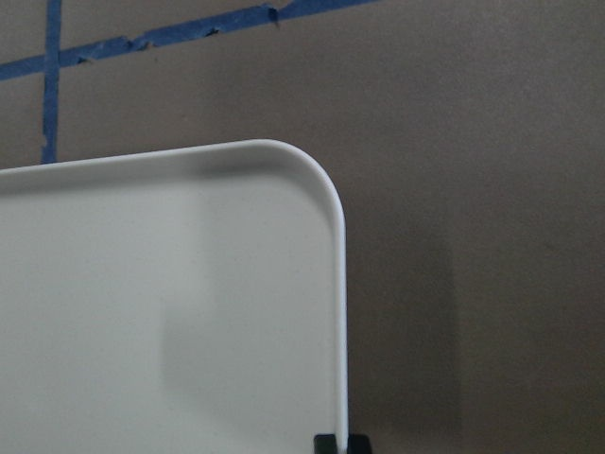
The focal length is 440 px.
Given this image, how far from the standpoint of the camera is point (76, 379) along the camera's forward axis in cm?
20.4

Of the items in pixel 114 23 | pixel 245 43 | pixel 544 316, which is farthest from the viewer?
pixel 114 23

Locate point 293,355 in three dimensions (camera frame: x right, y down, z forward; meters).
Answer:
(-0.004, 0.052, 0.176)

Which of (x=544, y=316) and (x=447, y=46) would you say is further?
(x=447, y=46)

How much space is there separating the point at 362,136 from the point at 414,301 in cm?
7.1

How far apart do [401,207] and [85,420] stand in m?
0.171

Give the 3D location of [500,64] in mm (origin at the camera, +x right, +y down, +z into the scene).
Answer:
(77, -63, 171)

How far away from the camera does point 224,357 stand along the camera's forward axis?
185 mm

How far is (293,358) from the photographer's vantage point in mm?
176

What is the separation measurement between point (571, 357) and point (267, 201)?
0.423ft

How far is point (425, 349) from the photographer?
167 mm

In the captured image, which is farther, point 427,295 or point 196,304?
point 196,304

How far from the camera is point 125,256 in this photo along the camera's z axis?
20.6 centimetres

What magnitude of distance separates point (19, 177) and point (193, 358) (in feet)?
0.433

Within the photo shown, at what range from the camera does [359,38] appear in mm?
190

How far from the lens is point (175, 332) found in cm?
19.3

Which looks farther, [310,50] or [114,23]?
[114,23]

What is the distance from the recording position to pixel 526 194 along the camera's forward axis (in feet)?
0.537

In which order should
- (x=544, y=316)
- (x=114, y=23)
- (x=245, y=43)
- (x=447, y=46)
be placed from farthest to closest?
(x=114, y=23)
(x=245, y=43)
(x=447, y=46)
(x=544, y=316)

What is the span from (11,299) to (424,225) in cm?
20.5

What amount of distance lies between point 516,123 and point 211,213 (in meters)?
0.131

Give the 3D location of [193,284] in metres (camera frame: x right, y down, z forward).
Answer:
(-0.049, 0.026, 0.194)

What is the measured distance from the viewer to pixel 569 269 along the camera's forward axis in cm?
15.7
